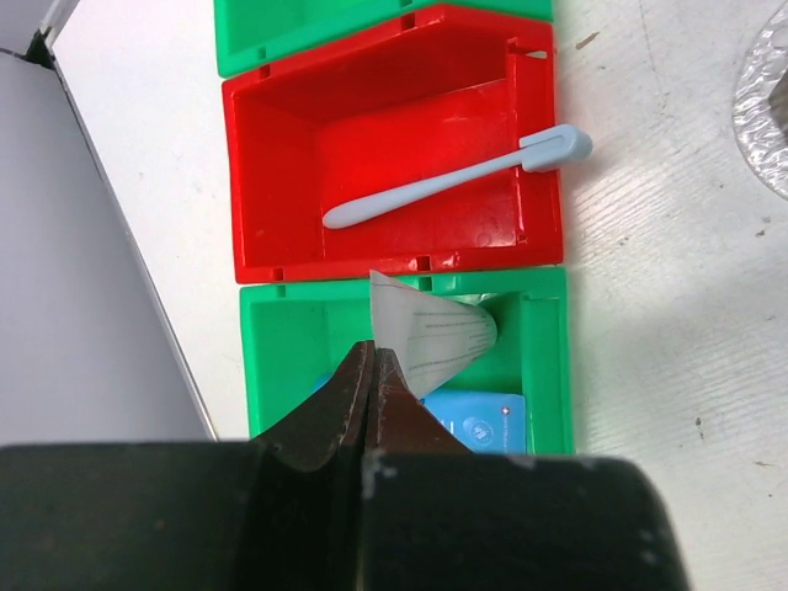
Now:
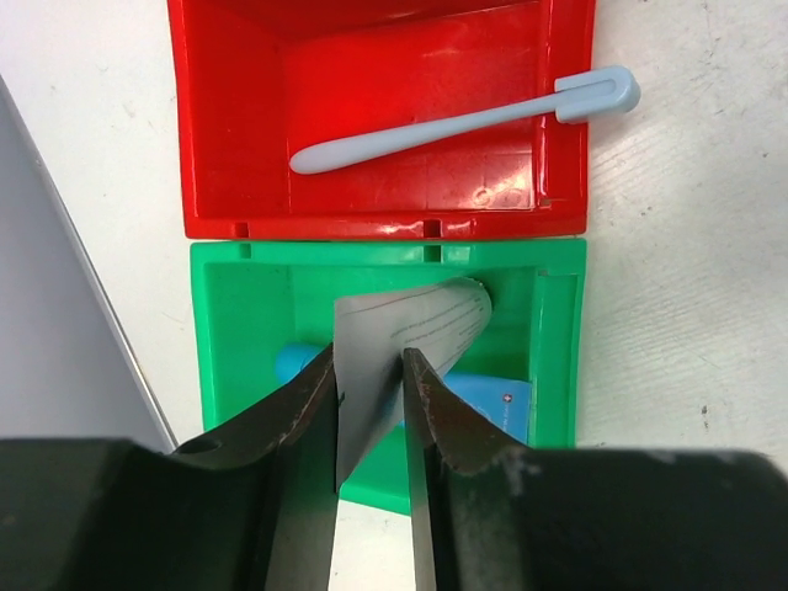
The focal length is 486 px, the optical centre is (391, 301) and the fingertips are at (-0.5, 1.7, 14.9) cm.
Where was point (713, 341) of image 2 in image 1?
[698, 355]
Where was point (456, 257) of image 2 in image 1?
[444, 286]
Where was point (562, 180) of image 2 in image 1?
[536, 218]
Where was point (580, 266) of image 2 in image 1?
[561, 291]
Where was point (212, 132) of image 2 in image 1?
[257, 199]
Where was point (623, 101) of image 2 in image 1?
[572, 152]
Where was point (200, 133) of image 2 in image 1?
[247, 200]
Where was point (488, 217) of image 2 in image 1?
[470, 251]
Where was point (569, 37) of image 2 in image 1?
[534, 104]
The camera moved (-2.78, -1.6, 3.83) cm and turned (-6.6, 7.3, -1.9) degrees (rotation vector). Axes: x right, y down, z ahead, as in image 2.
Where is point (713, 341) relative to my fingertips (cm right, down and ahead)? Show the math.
Match in image 1: (698, 355)
Lens distortion: small
Corrected for the turn = (698, 355) rotated by (6.6, -7.3, 1.9) degrees = (615, 305)
Disparity in x = 615 − 713 = -98 px
Pixels from centre = 615 − 391 = 224 px
Depth = (focal length × move right − pixels from centre × move ahead) ÷ disparity = (486 × (-2.78) − 224 × 3.83) ÷ (-98) = (-1351.08 − 857.92) ÷ (-98) = -2209 ÷ (-98) = 22.5 cm
Right of the camera ≈ 15.1 cm
Down from the camera ≈ 1.9 cm
Offset = (right, down, depth) − fingertips = (15.1, 1.9, 22.5) − (-0.5, 1.7, 14.9) = (15.6, 0.2, 7.6) cm
Between the fingers? no
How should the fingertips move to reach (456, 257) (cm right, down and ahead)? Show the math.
Match in image 1: (444, 286)
Lens distortion: small
Corrected for the turn = (444, 286) rotated by (6.6, -7.3, 1.9) degrees = (383, 230)
Disparity in x = 383 − 456 = -73 px
Pixels from centre = 383 − 391 = -8 px
Depth = (focal length × move right − pixels from centre × move ahead) ÷ disparity = (486 × (-2.78) − (-8) × 3.83) ÷ (-73) = (-1351.08 − (-30.64)) ÷ (-73) = -1320.44 ÷ (-73) = 18.1 cm
Right of the camera = (x − centre x) × depth ÷ focal length = (456 − 391) × 18.1 ÷ 486 = 2.4 cm
Down from the camera = (y − centre y) × depth ÷ focal length = (257 − 301) × 18.1 ÷ 486 = -1.6 cm
Offset = (right, down, depth) − fingertips = (2.4, -1.6, 18.1) − (-0.5, 1.7, 14.9) = (2.9, -3.3, 3.2) cm
Between the fingers? no
